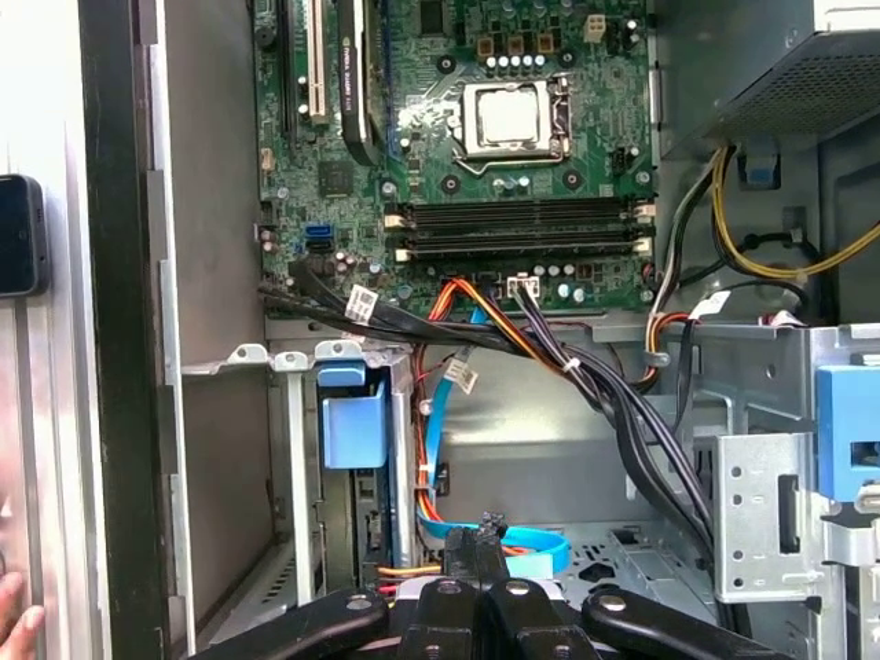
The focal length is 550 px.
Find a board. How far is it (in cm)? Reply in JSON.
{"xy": [312, 184], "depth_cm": 34.0}
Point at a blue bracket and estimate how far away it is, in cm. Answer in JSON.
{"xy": [847, 391], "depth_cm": 18.2}
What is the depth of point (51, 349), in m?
0.365
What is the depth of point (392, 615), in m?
0.109
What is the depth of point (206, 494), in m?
0.256
